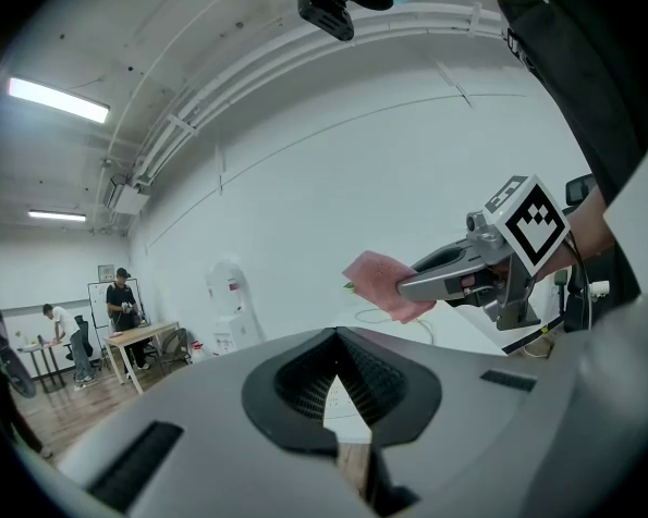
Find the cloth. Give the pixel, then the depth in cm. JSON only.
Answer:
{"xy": [383, 284], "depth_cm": 19.8}

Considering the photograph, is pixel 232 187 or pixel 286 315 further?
pixel 232 187

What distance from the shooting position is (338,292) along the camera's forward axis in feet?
3.887

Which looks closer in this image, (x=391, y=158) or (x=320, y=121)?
(x=391, y=158)

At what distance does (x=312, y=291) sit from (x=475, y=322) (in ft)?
4.042

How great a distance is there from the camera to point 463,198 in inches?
33.90

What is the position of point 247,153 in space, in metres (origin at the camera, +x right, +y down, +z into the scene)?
(-0.780, -1.050, 1.398)

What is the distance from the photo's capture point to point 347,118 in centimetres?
106.6

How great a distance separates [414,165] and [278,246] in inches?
47.32

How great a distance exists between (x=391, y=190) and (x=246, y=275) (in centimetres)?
140.6

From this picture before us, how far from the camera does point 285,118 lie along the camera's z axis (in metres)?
1.244

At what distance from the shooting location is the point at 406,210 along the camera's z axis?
99.8cm

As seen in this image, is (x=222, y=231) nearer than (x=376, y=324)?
No

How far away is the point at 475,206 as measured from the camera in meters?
0.837

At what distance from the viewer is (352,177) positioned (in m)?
1.099

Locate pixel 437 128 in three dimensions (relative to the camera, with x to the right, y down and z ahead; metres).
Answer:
(0.840, -0.968, 0.858)

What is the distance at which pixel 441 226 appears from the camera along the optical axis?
0.930 m

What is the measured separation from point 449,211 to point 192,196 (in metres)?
2.722
